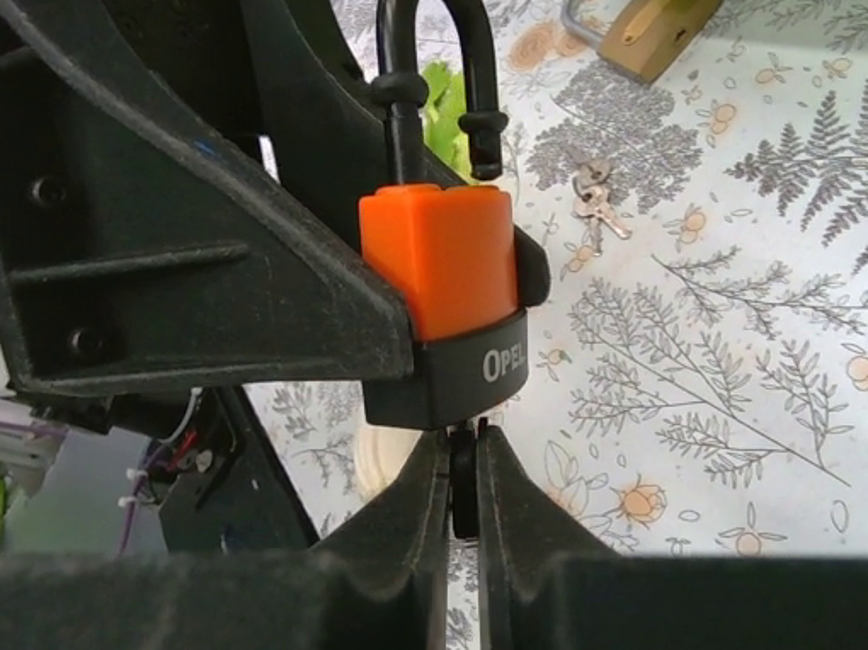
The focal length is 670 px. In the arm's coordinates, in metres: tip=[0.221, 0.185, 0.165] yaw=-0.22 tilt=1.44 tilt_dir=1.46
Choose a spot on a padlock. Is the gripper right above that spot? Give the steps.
Padlock: pixel (671, 7)
Going straight down, the gripper lands at: (467, 437)
Error right in the image: about 0.032 m
Error up in the image: about 0.280 m
Image right, in the arm's axes = (cos(yaw), sin(yaw)) = (cos(-0.22), sin(-0.22)) = (0.976, -0.218)
Image up, in the arm's axes = (-sin(yaw), cos(yaw)) = (0.218, 0.976)
Move = error right * image right + error up * image up = 0.032 * (0.976, -0.218) + 0.280 * (0.218, 0.976) = (0.092, 0.266) m
New position = tip + move = (0.221, 0.185) + (0.092, 0.266) = (0.313, 0.451) m
Distance to move = sqrt(0.092^2 + 0.266^2) = 0.281 m
Lined up (within 0.02 m)? 0.281 >= 0.02, so no
